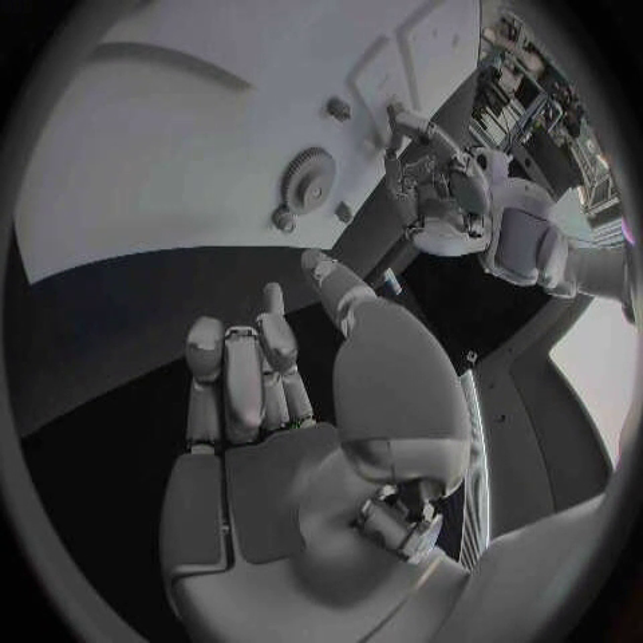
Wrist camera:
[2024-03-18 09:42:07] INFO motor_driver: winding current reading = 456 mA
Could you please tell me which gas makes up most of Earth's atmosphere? Nitrogen
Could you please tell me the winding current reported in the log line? The reported winding current is 456 mA.
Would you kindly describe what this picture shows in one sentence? A fisheye view shows two grey robotic hands near a pale surface holding a toothed gear and a few smaller parts, with a cluttered area in the background.
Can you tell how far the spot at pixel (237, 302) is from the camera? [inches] 8.6
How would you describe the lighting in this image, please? Dim and muted overall
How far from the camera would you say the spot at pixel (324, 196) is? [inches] 6.6
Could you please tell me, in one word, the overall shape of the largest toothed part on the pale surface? Round
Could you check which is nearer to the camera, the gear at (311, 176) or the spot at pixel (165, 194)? spot at pixel (165, 194)
